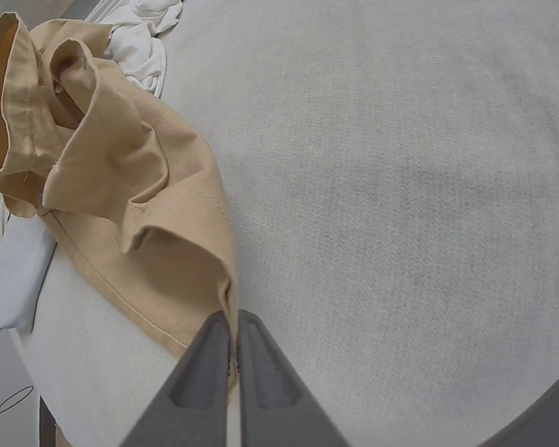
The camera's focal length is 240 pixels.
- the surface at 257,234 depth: 13 cm.
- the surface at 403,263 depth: 10 cm.
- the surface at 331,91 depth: 13 cm.
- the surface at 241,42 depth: 17 cm.
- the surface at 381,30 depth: 13 cm.
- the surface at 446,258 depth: 10 cm.
